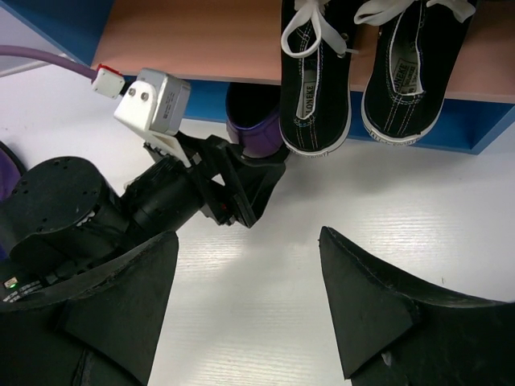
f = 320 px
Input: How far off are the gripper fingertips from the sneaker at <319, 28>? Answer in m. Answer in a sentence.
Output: Right now, the sneaker at <319, 28> is 0.175 m from the gripper tips.
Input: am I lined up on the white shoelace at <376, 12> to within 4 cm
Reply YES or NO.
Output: NO
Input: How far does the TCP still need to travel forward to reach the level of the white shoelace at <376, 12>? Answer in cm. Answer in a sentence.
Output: In the pointing direction, the distance still to close between the jaws and the white shoelace at <376, 12> is 16.4 cm.
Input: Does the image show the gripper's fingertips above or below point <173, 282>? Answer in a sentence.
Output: In the image, the gripper's fingertips are above point <173, 282>.
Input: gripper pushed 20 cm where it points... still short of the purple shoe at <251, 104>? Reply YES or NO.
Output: YES
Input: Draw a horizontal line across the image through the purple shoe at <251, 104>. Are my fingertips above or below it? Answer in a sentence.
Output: In the image, the fingertips are below the purple shoe at <251, 104>.
